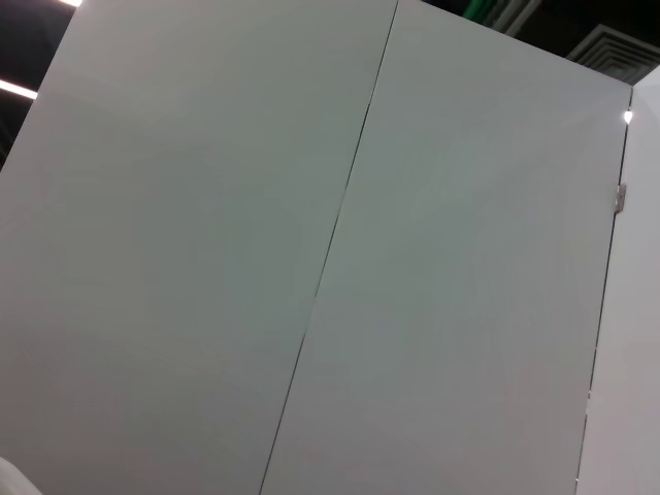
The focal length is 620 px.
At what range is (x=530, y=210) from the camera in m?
0.857

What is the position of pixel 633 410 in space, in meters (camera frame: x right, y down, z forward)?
(0.356, 0.195, 0.757)

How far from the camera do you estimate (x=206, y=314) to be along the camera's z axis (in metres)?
0.744

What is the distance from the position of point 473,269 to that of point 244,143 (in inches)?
13.38

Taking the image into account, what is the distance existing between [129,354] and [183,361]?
2.37 inches

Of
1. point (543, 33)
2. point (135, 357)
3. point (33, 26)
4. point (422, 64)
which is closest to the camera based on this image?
point (135, 357)

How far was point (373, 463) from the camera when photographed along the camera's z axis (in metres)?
0.760

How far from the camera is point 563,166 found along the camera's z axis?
0.876m

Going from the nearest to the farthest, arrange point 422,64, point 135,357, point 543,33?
point 135,357, point 422,64, point 543,33

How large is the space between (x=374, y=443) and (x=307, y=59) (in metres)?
0.497

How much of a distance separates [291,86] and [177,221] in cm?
22.8

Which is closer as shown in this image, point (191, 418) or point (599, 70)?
point (191, 418)

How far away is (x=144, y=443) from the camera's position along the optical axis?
27.78 inches

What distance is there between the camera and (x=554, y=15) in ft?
7.264

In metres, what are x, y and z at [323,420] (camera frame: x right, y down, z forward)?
(-0.017, 0.207, 0.755)

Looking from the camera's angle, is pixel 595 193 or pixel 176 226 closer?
pixel 176 226

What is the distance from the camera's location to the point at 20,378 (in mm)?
691

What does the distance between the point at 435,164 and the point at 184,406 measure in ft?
1.449

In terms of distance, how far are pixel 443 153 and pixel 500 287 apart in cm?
19.5

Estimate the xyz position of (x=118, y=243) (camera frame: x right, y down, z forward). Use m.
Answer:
(-0.257, -0.006, 0.736)

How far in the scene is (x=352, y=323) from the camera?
78.1 cm

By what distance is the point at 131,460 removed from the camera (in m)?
0.699
